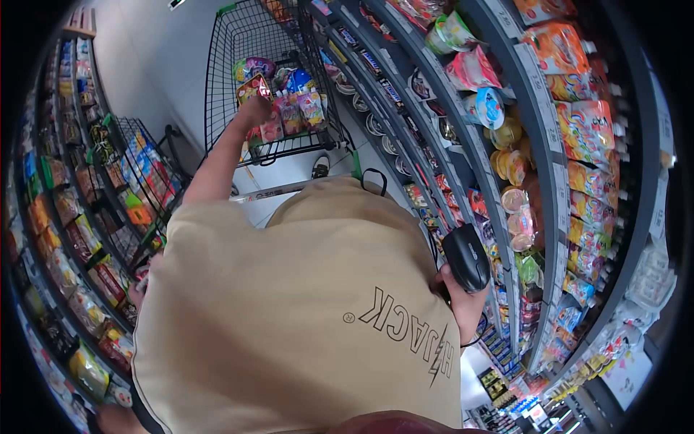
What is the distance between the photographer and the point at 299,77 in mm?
709

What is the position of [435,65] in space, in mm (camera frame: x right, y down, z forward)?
(219, -373, 416)

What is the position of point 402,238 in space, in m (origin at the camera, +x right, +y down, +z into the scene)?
(0.089, 0.031, 0.347)

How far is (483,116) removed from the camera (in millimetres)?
410

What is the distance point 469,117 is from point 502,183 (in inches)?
8.93

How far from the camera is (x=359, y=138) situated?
4.830 feet

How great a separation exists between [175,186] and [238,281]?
1.063 meters

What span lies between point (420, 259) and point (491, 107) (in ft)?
1.350

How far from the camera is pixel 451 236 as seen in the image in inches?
11.67

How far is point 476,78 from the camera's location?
0.333m

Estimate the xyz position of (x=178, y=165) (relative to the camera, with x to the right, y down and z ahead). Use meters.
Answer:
(-1.010, -0.318, 1.026)

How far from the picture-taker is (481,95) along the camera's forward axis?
386 millimetres

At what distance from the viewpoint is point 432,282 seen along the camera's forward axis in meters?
0.353

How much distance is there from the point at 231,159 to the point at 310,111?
16.37 inches

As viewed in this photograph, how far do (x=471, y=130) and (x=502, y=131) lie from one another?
3.45 inches

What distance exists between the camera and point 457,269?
11.37 inches

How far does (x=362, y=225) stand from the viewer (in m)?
0.320

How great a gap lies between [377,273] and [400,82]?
66.0 cm
